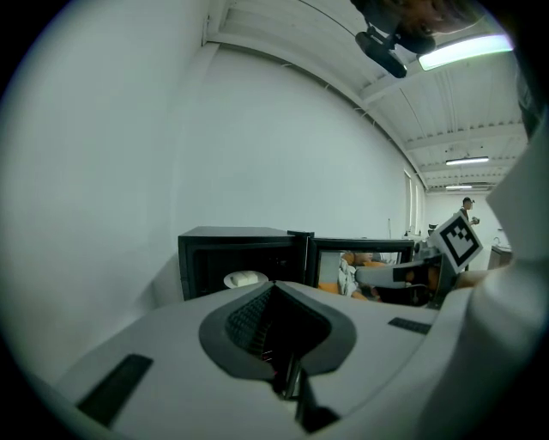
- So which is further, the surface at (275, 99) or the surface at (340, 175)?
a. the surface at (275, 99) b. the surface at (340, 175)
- b
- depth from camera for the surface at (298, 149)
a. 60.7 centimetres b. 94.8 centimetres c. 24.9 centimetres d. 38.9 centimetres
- b
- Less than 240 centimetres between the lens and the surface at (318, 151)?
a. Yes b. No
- a
